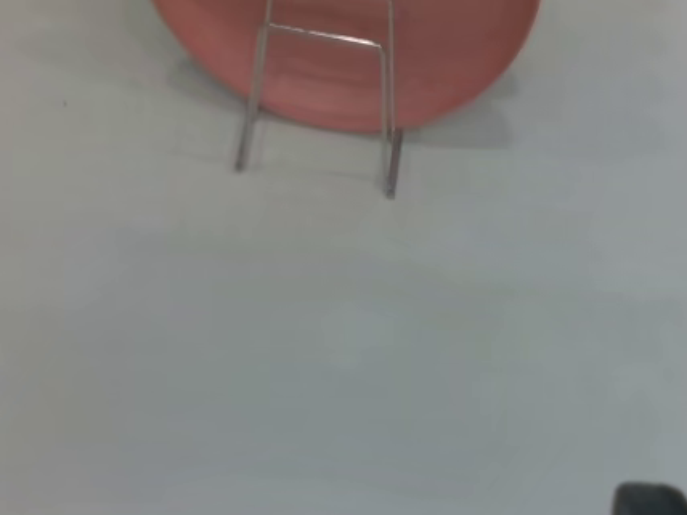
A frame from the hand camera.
- Tell me the distance from the camera to the rack at [326, 34]. Use a full sentence.
- The camera sees the rack at [326, 34] at a depth of 53.7 centimeters.
- For this image, determine the depth of the pink plate at [341, 0]. Use a full sentence.
- From where the picture was taken, the pink plate at [341, 0] is about 53.2 centimeters away.
- The surface at [315, 5] — depth? Use a full sentence.
- The camera sees the surface at [315, 5] at a depth of 53.4 centimeters.
